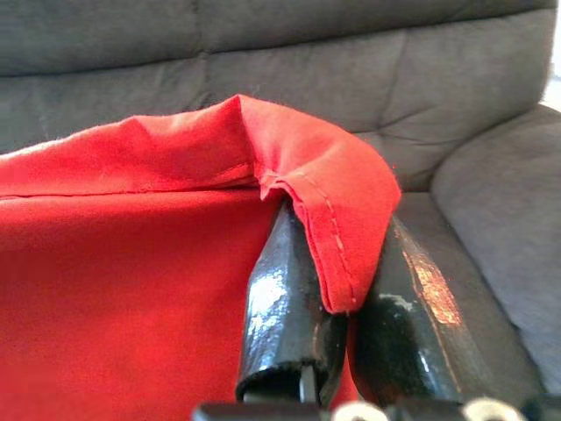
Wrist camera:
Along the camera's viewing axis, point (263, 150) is 8.8 cm out.
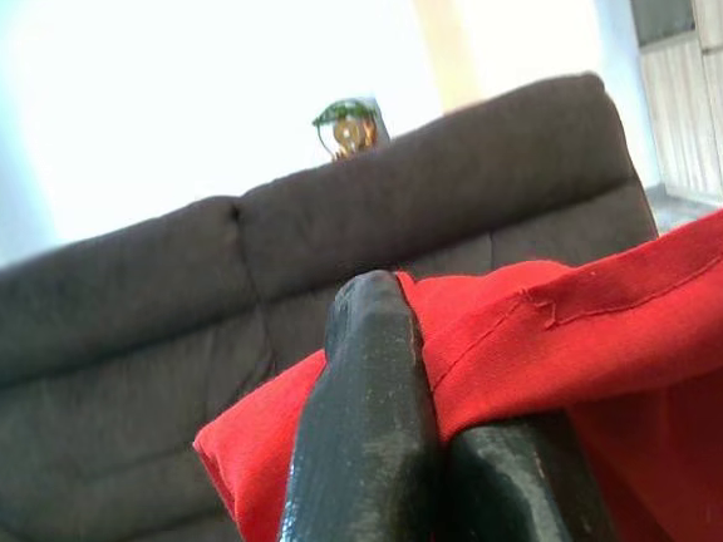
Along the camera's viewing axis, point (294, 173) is 90.7 cm out.
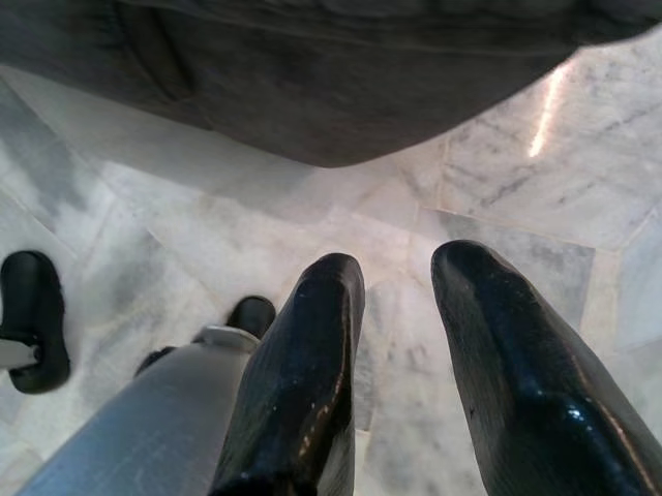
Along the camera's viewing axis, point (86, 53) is 26.7 cm out.
